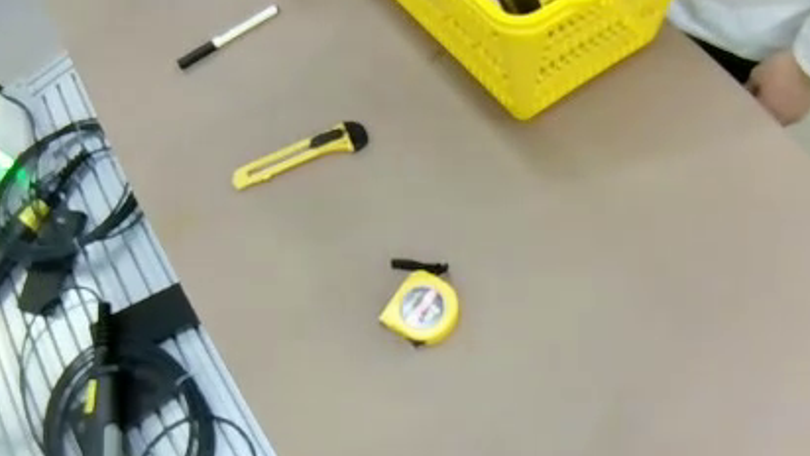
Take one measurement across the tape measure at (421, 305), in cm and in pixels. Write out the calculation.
Real size ≈ 7.3 cm
Endpoints: (413, 343), (430, 265)
Size in pixels = √((430 - 413)² + (343 - 265)²) = 80 px
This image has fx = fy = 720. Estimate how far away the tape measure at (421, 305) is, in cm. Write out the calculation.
Distance = focal length · real size / size in pixels = 720 · 7.3 / 80 = 65.7 cm
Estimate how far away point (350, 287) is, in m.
0.660
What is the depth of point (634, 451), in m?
0.569
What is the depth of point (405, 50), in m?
0.752
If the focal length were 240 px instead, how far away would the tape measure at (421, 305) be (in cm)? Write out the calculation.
Distance = focal length · real size / size in pixels = 240 · 7.3 / 80 = 21.9 cm
